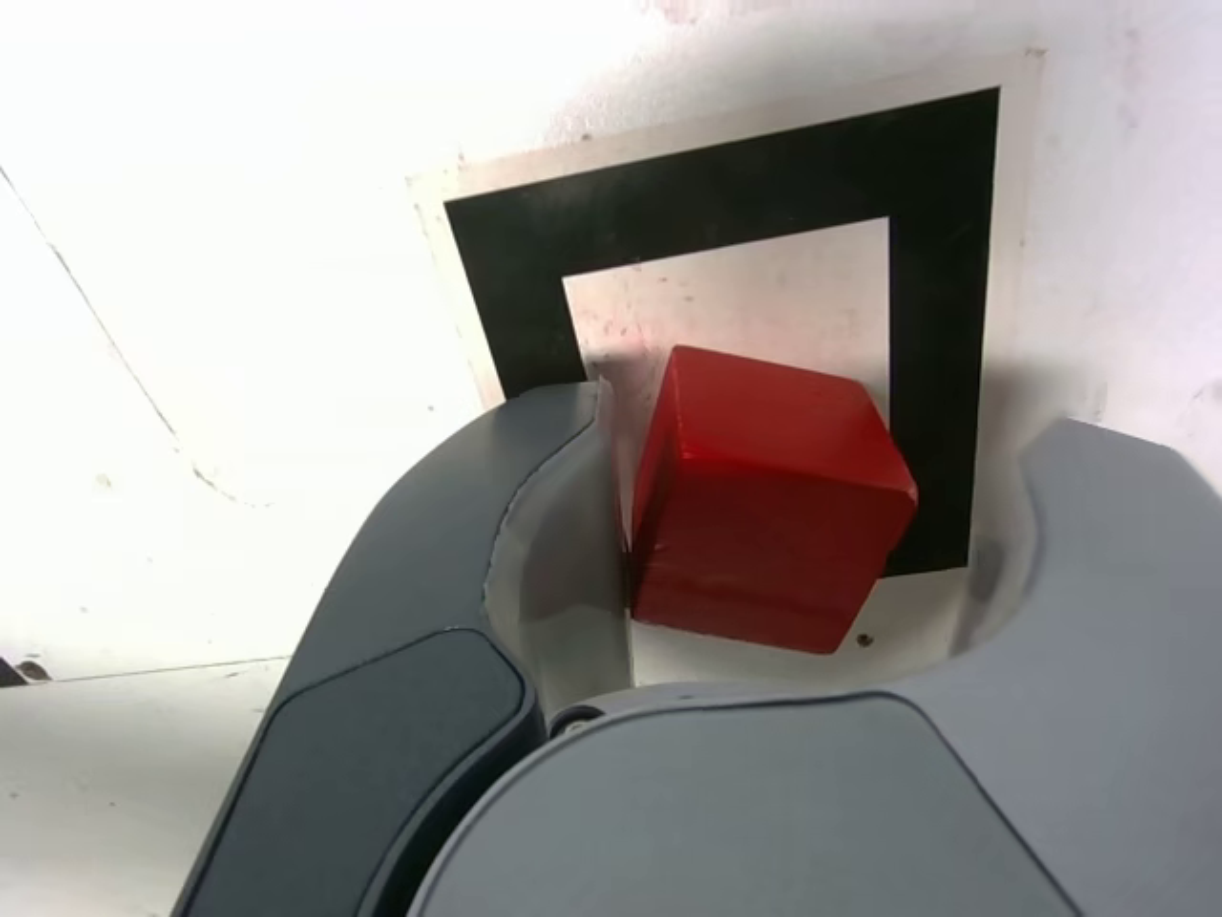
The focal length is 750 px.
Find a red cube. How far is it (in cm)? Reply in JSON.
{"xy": [774, 501], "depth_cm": 12.1}
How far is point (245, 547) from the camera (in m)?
0.186
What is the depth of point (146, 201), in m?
0.140
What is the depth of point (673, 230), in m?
0.138
